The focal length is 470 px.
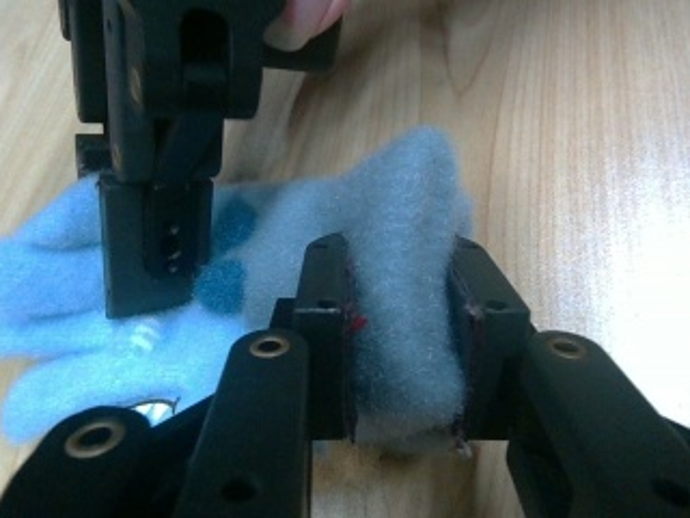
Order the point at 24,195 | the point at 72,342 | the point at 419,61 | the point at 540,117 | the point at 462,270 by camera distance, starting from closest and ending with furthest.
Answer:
1. the point at 462,270
2. the point at 72,342
3. the point at 540,117
4. the point at 419,61
5. the point at 24,195

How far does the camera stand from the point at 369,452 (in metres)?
0.105

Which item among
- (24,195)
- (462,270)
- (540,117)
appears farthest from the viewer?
(24,195)

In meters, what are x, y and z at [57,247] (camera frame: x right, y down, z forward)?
(-0.067, -0.003, 0.109)

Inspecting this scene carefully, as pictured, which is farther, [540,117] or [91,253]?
[540,117]

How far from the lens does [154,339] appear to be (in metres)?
0.104

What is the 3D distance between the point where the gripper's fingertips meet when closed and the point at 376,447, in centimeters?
3.6

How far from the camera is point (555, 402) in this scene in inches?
2.37

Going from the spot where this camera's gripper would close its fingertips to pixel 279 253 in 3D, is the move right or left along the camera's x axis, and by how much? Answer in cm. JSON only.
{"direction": "left", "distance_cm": 2.5}

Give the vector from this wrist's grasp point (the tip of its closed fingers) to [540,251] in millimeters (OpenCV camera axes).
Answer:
(38, -9, 1)

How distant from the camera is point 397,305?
0.264ft

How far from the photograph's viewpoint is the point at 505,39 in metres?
0.148

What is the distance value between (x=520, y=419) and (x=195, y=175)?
6.8 centimetres

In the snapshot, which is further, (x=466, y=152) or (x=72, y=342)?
(x=466, y=152)

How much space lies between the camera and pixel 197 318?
0.344 feet

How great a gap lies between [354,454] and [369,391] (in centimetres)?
3.4

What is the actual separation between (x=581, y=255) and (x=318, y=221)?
63 mm

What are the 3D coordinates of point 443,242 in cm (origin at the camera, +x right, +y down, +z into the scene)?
(1.9, -0.3, 9.1)

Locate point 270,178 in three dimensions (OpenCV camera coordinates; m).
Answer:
(-0.024, -0.026, 0.150)

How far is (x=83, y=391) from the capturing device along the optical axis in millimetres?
101

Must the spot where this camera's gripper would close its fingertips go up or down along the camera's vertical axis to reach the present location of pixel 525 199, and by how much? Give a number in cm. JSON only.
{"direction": "up", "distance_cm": 2.3}

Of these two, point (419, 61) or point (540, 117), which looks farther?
point (419, 61)

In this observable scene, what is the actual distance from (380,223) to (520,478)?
50mm

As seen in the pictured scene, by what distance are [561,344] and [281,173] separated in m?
0.103

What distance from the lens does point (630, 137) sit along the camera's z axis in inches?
4.78

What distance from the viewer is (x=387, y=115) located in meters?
0.148

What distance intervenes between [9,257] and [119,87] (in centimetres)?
6.5
